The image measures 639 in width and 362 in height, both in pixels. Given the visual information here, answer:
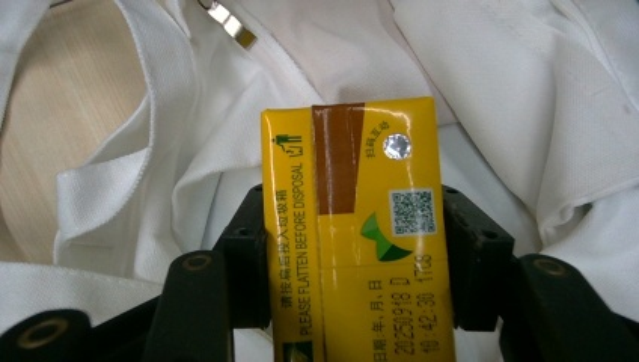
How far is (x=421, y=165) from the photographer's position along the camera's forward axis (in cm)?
7.1

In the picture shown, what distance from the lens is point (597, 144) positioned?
133mm

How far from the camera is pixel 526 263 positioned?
0.210 ft

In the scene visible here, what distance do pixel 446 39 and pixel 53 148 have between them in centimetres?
20.7

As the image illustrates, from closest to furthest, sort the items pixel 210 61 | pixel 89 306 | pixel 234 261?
pixel 234 261 < pixel 89 306 < pixel 210 61

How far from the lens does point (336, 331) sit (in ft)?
0.231

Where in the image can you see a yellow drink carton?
[362, 242]

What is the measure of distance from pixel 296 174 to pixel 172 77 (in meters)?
0.074

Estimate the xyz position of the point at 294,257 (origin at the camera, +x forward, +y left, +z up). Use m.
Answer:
(0.073, 0.005, -0.017)

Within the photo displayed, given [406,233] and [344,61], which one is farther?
[344,61]

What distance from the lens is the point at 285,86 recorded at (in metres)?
0.158

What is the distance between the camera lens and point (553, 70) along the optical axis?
153 mm

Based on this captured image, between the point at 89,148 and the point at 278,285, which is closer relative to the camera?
the point at 278,285

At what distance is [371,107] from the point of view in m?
0.071

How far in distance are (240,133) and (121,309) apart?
0.084 meters

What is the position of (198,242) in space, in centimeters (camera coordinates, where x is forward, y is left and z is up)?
(16.1, 5.9, -2.9)

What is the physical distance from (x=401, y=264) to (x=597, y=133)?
4.77 inches

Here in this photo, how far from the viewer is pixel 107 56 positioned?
175mm
